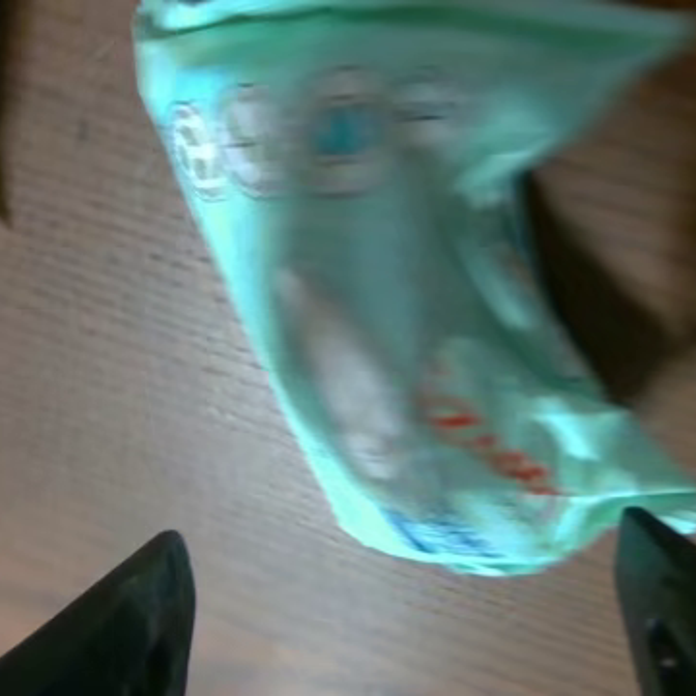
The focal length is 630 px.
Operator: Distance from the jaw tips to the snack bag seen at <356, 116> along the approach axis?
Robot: roughly 1.1 centimeters
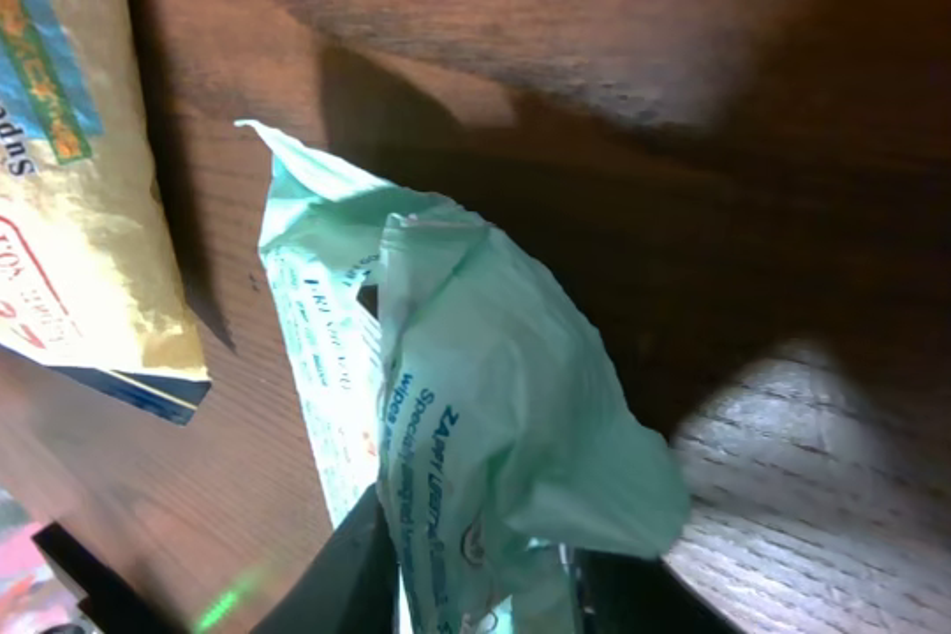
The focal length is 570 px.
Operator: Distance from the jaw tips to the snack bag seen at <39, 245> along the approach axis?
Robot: roughly 2.8 centimeters
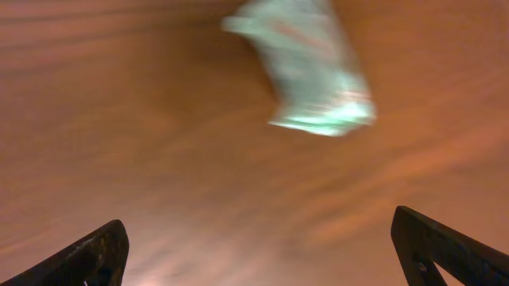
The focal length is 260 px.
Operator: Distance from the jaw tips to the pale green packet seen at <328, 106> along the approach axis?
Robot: roughly 10.5 centimeters
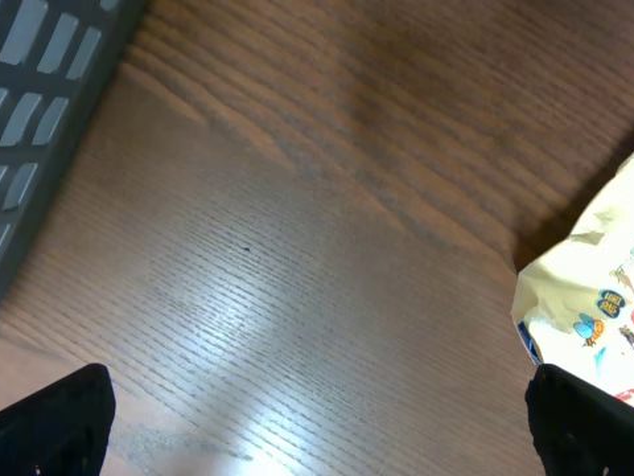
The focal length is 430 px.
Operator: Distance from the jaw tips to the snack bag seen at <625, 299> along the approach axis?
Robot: roughly 11.2 centimeters
